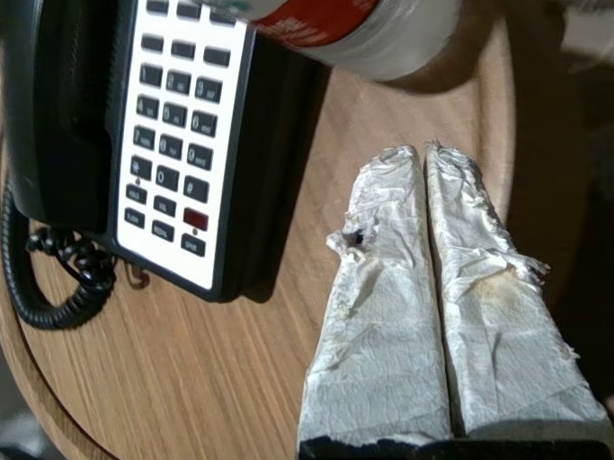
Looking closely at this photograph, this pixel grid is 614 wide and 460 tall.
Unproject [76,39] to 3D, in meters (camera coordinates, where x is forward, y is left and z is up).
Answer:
(0.285, 0.110, 0.091)

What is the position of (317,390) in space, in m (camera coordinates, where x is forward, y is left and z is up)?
(0.078, -0.002, -0.021)

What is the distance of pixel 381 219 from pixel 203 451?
0.263 m

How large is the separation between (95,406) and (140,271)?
94mm

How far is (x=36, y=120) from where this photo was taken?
28.6cm

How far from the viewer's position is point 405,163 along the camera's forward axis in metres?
0.108

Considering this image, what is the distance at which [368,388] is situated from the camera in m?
0.076

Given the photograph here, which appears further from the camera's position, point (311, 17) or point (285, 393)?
point (285, 393)

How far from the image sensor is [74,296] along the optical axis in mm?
366

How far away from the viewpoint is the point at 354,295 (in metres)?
0.087

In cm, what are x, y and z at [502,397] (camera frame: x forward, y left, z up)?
(7.4, -2.6, -2.2)

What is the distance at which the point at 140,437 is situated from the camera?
0.352m

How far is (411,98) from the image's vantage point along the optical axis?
24.8 cm

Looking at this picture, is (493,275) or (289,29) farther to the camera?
(289,29)

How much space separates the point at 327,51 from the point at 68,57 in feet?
0.472

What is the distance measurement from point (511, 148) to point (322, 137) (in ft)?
0.310

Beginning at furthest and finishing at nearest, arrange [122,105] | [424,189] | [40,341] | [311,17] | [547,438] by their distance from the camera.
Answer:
[40,341] → [122,105] → [311,17] → [424,189] → [547,438]

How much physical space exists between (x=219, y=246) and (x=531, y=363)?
203 mm

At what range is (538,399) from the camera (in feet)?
0.240

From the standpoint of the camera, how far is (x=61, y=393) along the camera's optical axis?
0.400 metres

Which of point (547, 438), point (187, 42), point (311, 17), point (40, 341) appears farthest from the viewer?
point (40, 341)

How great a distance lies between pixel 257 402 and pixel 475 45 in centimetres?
20.0

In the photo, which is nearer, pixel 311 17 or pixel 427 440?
pixel 427 440
